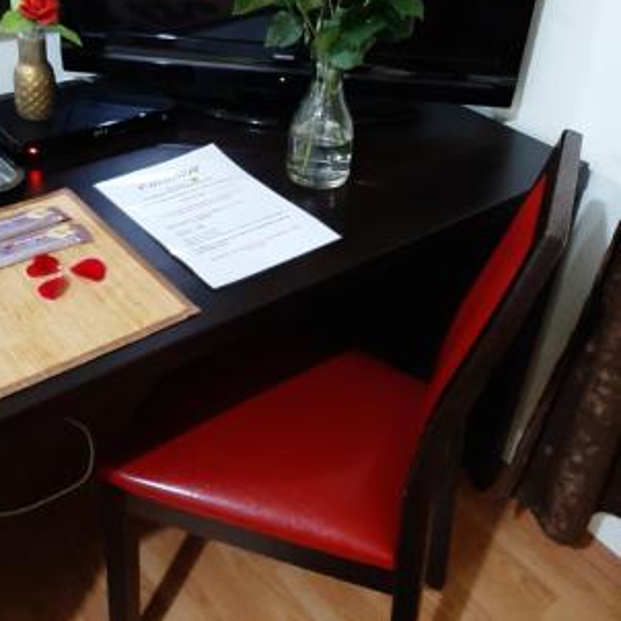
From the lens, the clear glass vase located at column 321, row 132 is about 1.71 m away.
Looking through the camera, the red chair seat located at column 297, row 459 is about 1.64 m away.
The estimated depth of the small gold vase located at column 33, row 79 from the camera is 1.77 m.
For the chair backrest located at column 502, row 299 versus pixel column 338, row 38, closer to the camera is the chair backrest located at column 502, row 299.
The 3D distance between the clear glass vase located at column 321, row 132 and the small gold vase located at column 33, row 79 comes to 0.43 m.
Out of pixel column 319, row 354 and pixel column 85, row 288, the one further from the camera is pixel column 319, row 354.
